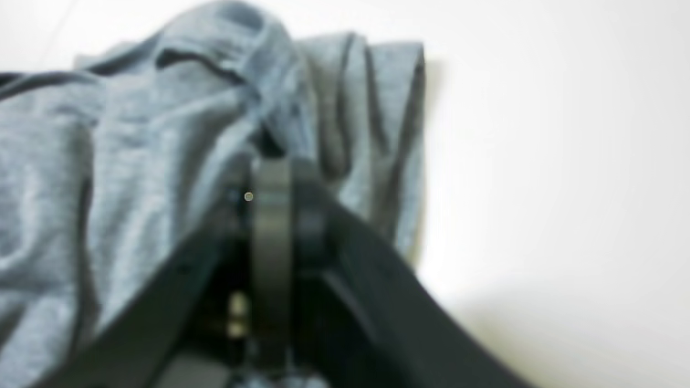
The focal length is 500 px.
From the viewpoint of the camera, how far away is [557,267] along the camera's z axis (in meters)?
0.174

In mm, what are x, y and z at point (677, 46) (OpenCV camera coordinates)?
(111, -49, 186)

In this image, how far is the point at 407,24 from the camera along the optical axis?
0.729 ft

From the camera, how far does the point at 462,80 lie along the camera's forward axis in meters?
0.206

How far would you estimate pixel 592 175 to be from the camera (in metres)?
0.180

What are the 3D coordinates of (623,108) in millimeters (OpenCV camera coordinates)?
(93, -29, 185)

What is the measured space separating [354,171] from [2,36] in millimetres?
287

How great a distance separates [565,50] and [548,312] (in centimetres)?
9.6

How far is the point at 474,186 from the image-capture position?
19.1 cm

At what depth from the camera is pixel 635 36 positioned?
0.192 meters

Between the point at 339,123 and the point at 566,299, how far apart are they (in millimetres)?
97

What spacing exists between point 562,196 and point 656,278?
3.7 centimetres

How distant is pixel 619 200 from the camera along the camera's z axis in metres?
0.176

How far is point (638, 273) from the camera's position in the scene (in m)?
0.167

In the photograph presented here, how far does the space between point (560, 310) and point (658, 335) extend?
26mm

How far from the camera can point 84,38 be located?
0.288 metres

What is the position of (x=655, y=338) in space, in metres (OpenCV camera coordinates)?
(0.092, 0.044, 0.160)

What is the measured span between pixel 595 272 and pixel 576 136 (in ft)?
0.157
